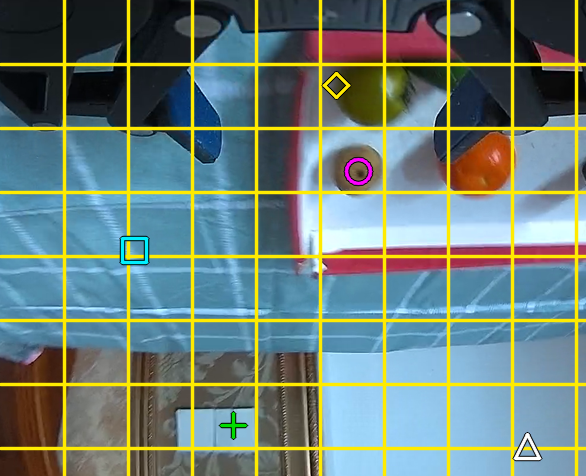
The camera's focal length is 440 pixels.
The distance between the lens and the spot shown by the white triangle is 0.741 metres.
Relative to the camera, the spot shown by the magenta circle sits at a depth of 0.233 metres.
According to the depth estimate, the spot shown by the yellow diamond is 0.187 metres from the camera.
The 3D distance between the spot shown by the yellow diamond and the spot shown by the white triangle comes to 0.869 metres.
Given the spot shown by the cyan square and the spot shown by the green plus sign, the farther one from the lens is the spot shown by the green plus sign.
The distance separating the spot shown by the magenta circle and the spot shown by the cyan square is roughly 0.211 metres.
